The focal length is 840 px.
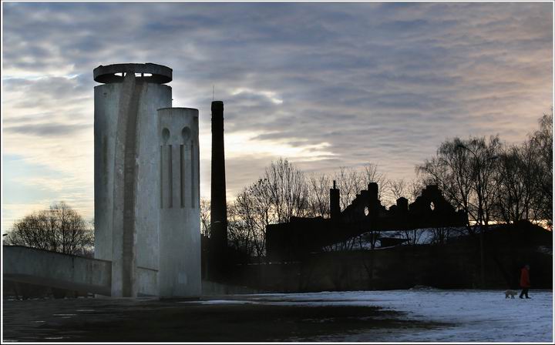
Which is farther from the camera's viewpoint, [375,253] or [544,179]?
[375,253]

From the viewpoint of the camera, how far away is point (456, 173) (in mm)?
66125

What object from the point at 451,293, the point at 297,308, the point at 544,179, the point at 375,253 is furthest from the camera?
the point at 375,253

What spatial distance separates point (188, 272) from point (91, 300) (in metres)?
6.41

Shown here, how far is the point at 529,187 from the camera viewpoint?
209 feet

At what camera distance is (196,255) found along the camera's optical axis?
43.7 m

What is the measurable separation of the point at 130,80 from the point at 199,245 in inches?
415

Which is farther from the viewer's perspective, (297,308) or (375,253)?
(375,253)

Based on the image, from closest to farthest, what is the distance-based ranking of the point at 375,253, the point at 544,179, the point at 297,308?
the point at 297,308 < the point at 544,179 < the point at 375,253

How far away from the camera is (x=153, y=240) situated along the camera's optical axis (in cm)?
4828

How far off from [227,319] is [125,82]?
83.4 feet

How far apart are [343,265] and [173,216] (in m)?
30.8

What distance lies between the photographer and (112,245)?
151ft

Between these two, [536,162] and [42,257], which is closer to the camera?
[42,257]

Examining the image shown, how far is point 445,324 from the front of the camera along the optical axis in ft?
70.0

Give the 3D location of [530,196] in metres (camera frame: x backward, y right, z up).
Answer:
(-63.38, 19.17, -1.84)

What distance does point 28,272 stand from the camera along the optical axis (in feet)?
135

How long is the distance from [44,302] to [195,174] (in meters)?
12.1

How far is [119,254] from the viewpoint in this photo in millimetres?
45781

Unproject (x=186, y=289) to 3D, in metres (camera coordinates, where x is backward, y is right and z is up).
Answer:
(-43.19, -4.67, -6.07)

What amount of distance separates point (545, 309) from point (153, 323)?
1208cm

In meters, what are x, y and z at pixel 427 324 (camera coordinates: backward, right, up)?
(-21.42, 3.84, -3.90)

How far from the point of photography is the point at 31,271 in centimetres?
4141
